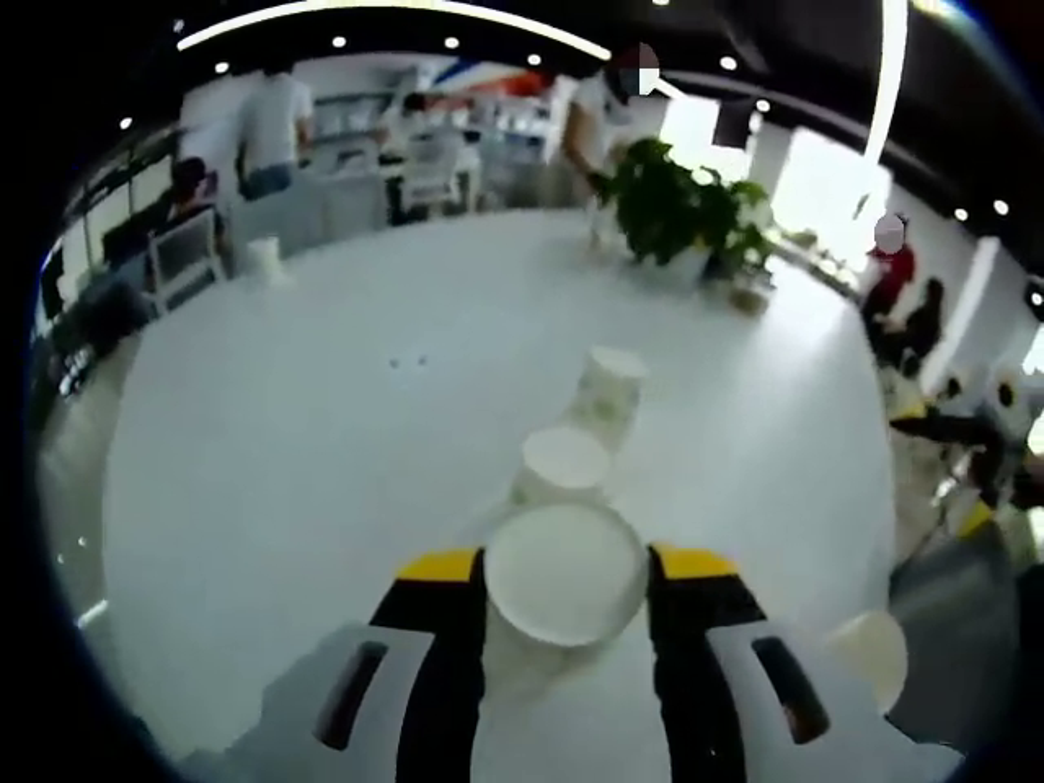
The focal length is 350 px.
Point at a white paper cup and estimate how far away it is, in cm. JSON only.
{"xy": [563, 468], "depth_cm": 19.7}
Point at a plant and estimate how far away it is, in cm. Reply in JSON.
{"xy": [672, 207], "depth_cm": 53.9}
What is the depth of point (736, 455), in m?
0.34
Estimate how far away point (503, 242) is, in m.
0.74
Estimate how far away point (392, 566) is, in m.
0.20
